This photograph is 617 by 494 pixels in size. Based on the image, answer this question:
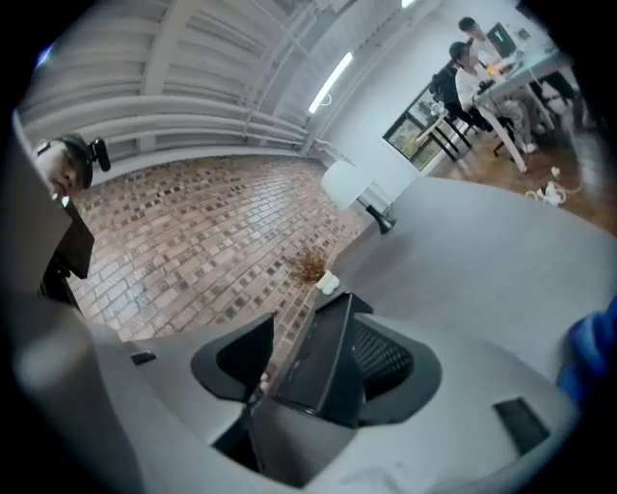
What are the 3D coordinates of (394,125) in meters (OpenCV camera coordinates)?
(1.904, -2.644, 2.427)

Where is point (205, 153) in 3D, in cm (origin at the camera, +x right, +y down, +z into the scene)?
(-113.7, -99.7, 124.7)

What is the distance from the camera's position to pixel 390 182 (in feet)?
9.667

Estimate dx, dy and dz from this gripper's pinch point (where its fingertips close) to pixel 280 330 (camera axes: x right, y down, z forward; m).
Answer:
(-0.145, 0.394, 0.578)

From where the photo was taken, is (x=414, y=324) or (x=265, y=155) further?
(x=265, y=155)

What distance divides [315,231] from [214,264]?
0.943 meters

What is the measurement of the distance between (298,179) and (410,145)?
2874mm

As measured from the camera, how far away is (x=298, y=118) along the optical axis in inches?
98.43

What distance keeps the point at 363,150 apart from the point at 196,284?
374.9 cm

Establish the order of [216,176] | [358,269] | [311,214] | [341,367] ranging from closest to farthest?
[341,367] → [358,269] → [216,176] → [311,214]

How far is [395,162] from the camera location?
2.714 meters

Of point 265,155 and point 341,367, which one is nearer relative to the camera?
point 341,367

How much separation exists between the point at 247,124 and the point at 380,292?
2241 mm

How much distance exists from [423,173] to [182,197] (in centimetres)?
422.9

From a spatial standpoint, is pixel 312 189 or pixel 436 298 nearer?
pixel 436 298

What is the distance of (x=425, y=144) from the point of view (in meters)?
2.378

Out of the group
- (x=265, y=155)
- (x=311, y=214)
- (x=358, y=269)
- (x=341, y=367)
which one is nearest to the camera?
(x=341, y=367)

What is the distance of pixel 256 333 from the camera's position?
7.0 centimetres

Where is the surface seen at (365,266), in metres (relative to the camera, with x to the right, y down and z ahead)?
(0.225, 0.089, 0.555)

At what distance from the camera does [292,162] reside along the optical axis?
2.392 m

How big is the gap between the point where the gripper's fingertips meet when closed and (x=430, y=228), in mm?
420

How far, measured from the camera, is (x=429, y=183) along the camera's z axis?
1.668 feet

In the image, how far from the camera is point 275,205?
1.336 metres

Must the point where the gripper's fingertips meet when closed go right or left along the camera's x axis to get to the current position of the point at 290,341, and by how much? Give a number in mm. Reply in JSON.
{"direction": "left", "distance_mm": 90}

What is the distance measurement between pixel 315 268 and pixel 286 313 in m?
0.341

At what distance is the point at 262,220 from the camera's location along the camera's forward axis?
112.5 centimetres

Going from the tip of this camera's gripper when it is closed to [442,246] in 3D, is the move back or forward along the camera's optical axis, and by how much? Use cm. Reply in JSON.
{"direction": "forward", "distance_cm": 14.6}
